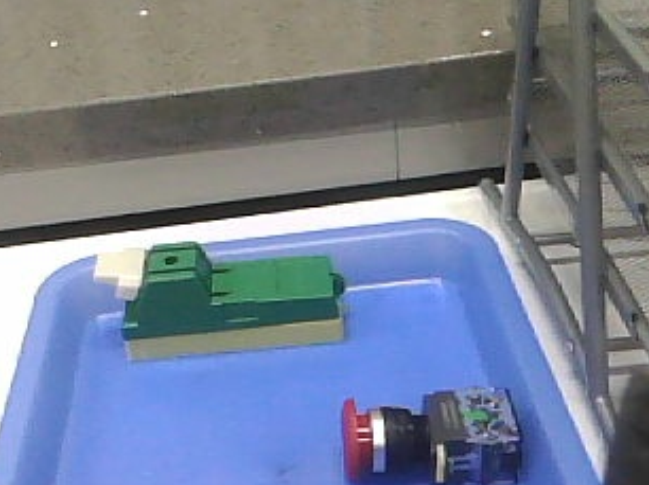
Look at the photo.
Depth reading at the spot at (395,62) in cm? Round it.
64
How far off is the spot at (624,178) from whoever took this picture in cm? Round it.
43
Is the spot at (527,51) nearer than 80 cm to the camera or not? Answer yes or no.
yes
Give me the depth of the spot at (177,18). Measure in cm. Round it.
73
Depth estimate for the spot at (306,7), please. Measure in cm. Round it.
73
how far away is the spot at (285,460) from the spot at (306,7)
Measure in cm. Round it.
36
Could you estimate how far the spot at (633,303) is from the camera in cm? Round it.
45
